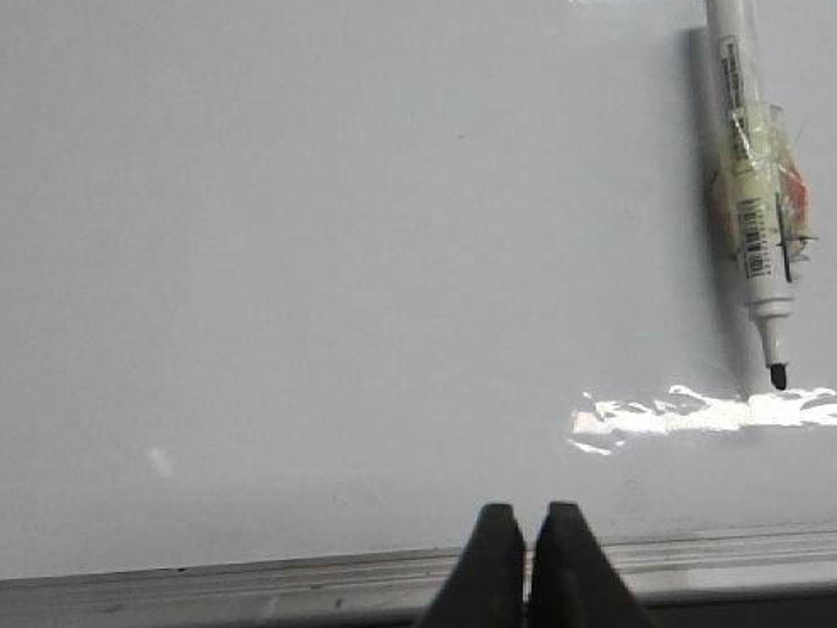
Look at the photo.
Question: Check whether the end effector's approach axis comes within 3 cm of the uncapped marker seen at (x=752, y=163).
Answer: nope

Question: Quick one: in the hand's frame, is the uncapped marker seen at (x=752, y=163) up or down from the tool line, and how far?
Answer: 2.9 cm up

